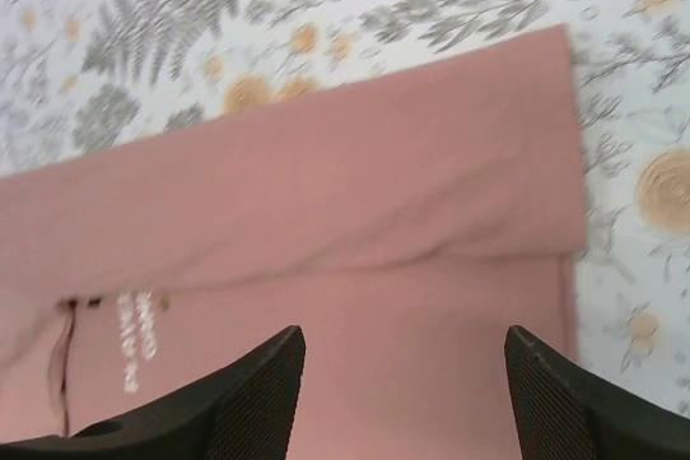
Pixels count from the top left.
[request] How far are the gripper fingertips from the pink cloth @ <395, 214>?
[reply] 14.4 cm, roughly.
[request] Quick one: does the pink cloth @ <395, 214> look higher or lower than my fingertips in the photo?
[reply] The pink cloth @ <395, 214> is higher in the photo.
